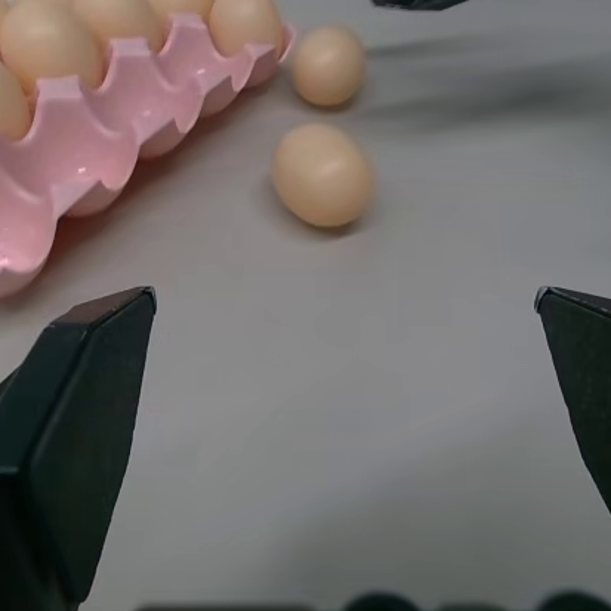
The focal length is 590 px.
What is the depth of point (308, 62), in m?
0.29
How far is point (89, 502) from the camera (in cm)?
7.2
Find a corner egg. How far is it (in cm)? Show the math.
Position in the image: (46, 42)
Opposite edges: (1, 49), (96, 41)
Apparent size = sqrt((96 - 1)^2 + (49 - 41)^2) = 95 px
Physical size: about 3.8 cm
Depth = focal length * physical size / apparent size = 590 * 3.8 / 95 = 23.6 cm
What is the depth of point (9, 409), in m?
0.06
